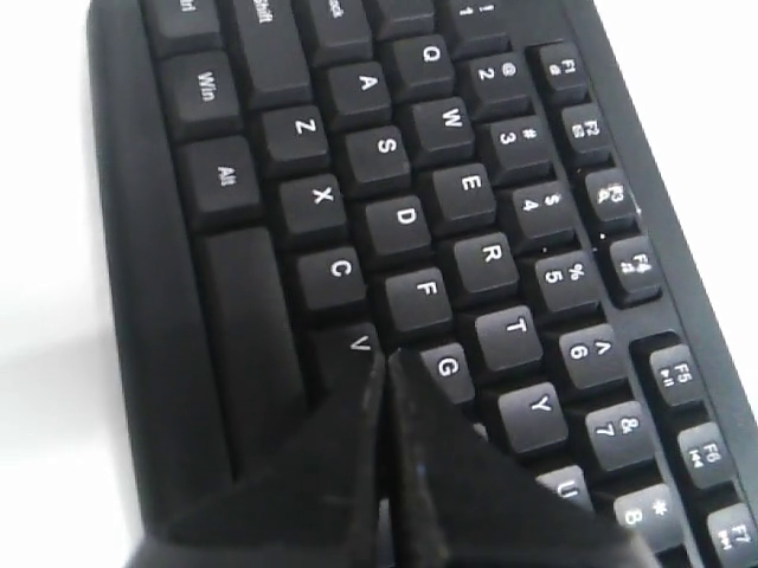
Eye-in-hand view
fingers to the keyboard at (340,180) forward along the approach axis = 4.3 cm
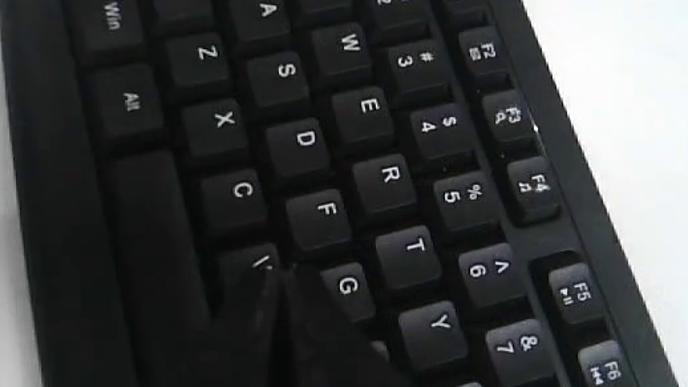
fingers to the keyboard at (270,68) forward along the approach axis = 6.8 cm
